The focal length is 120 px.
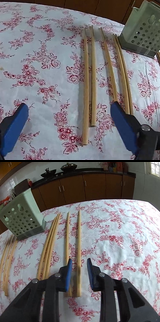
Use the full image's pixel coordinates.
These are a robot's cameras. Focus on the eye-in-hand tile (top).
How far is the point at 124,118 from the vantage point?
0.09 m

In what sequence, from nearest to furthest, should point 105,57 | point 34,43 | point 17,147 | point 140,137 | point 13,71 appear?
1. point 140,137
2. point 17,147
3. point 13,71
4. point 34,43
5. point 105,57

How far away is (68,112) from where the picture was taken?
165 millimetres

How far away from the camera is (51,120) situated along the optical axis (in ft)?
0.50

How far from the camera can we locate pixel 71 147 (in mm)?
139

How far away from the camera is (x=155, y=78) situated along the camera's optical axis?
265 mm

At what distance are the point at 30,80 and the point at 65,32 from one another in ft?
0.51

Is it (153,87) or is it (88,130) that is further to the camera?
(153,87)

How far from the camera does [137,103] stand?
20.6 centimetres

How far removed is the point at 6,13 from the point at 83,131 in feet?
1.19

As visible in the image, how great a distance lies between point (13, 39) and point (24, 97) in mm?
137

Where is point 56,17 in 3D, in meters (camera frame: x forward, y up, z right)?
(0.299, 0.172, -0.063)

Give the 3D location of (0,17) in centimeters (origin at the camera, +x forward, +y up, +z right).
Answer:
(24.8, 17.0, -21.8)

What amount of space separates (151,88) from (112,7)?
1.33 meters

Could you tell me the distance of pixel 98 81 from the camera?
0.694 ft

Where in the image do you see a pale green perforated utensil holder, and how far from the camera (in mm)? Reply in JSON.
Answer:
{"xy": [149, 33], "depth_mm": 250}

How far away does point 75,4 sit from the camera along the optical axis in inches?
47.52

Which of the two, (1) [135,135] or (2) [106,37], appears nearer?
(1) [135,135]
